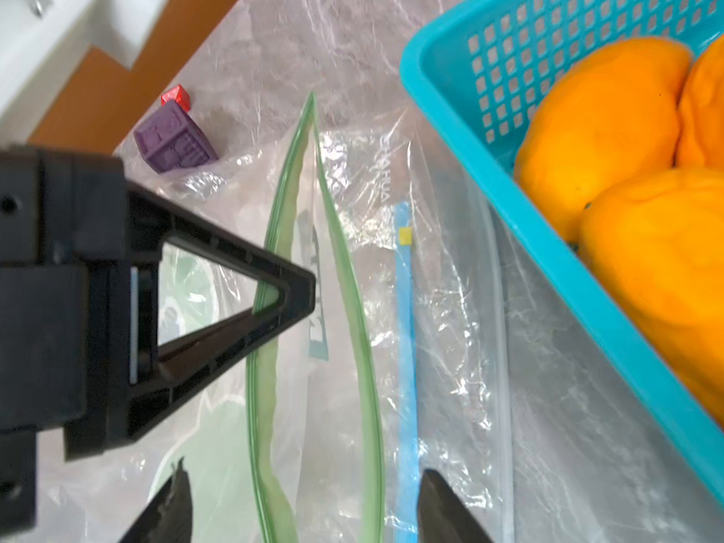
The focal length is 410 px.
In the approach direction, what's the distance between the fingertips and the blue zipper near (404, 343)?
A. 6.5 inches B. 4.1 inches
A.
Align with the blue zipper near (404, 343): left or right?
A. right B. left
A.
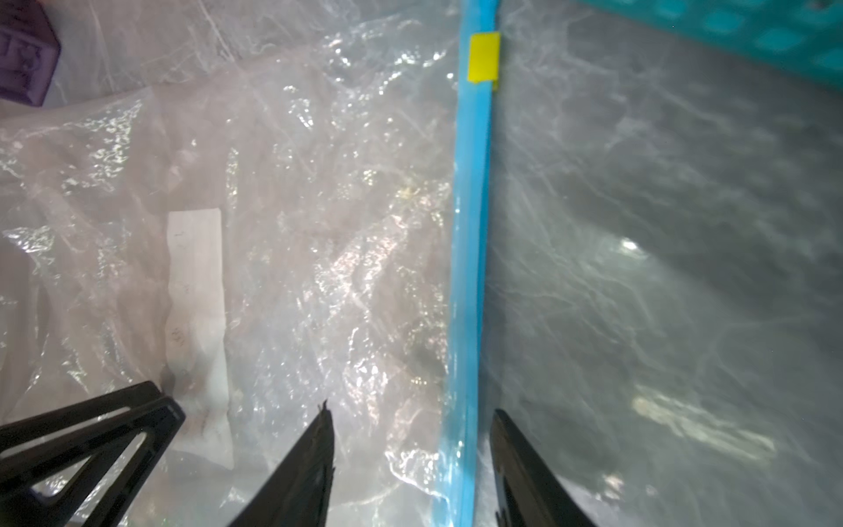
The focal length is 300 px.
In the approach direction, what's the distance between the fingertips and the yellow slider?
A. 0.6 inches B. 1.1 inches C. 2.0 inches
C.
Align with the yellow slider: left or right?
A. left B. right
B.
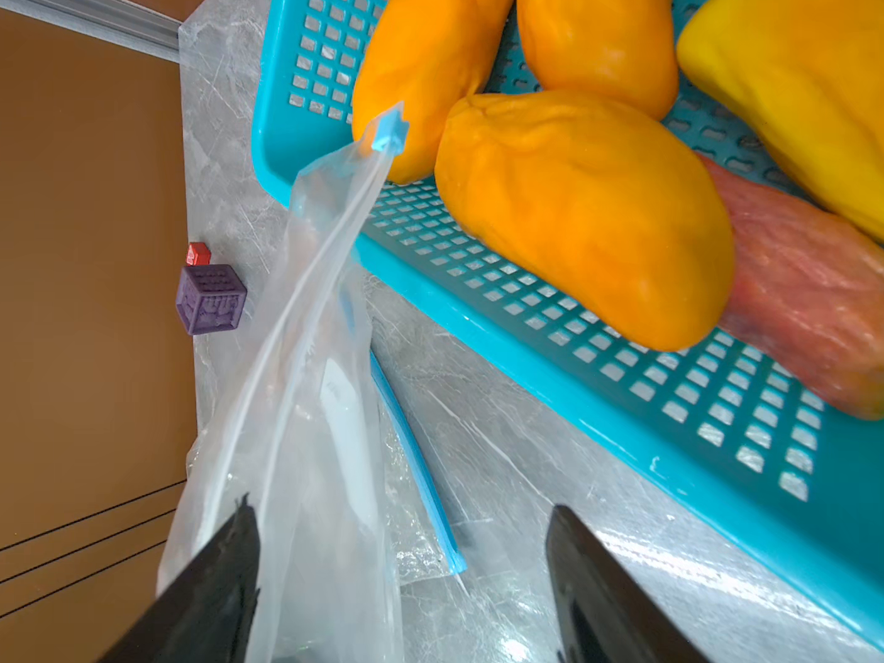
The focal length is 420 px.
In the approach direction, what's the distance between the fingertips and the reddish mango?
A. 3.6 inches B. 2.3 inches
B.
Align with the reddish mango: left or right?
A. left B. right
B.
